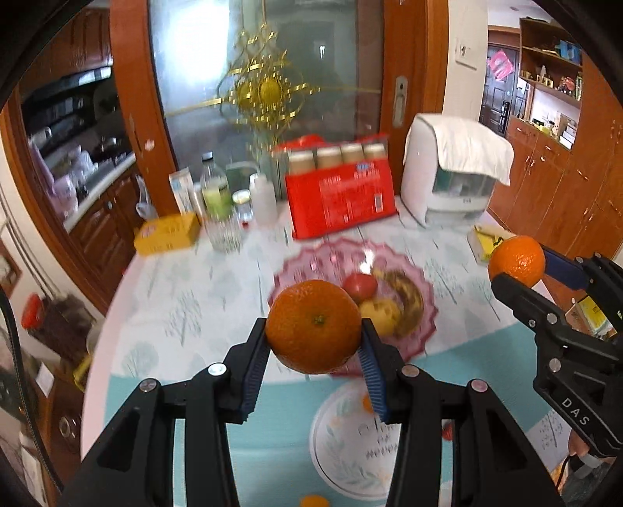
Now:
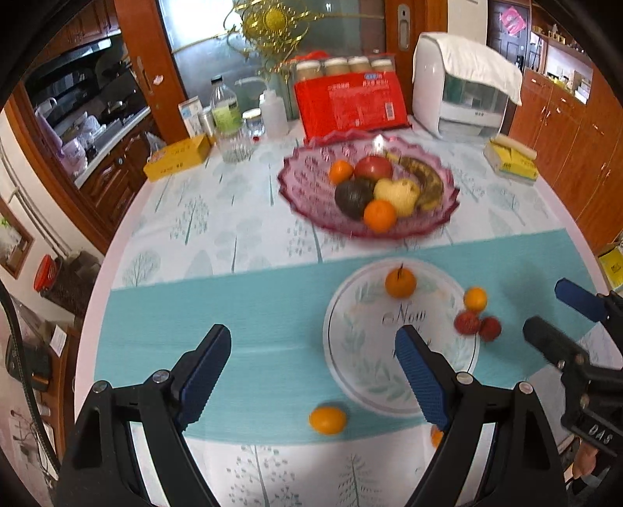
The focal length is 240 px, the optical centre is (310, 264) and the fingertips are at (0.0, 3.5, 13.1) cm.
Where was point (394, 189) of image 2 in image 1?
[377, 315]
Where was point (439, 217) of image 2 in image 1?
[416, 346]
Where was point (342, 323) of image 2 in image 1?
[325, 433]
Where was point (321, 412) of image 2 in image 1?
[309, 501]
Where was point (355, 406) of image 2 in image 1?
[335, 493]
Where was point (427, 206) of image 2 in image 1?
[405, 334]
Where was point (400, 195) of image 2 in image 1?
[383, 320]
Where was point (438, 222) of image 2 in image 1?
[414, 352]
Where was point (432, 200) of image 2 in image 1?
[411, 327]
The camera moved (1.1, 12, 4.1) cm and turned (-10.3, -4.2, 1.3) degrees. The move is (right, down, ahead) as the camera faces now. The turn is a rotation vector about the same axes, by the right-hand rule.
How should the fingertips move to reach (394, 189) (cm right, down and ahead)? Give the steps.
In image 1: (377, 315)
Lens distortion: too large to triangulate
Depth: about 31.2 cm
Right of the camera: about 11.9 cm
Down from the camera: about -10.5 cm
From the fingertips = (right, down, depth) - fingertips = (11.9, -10.5, 31.2) - (0.0, 3.5, 13.1) = (11.9, -14.0, 18.1) cm
Would the fingertips close on that exact spot? no
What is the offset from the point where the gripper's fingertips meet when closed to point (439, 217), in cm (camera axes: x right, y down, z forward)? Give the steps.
In image 1: (416, 346)
Lens distortion: too large to triangulate
Depth: about 27.4 cm
Right of the camera: about 16.7 cm
Down from the camera: about -6.0 cm
From the fingertips = (right, down, depth) - fingertips = (16.7, -6.0, 27.4) - (0.0, 3.5, 13.1) = (16.7, -9.5, 14.3) cm
Would the fingertips close on that exact spot? no
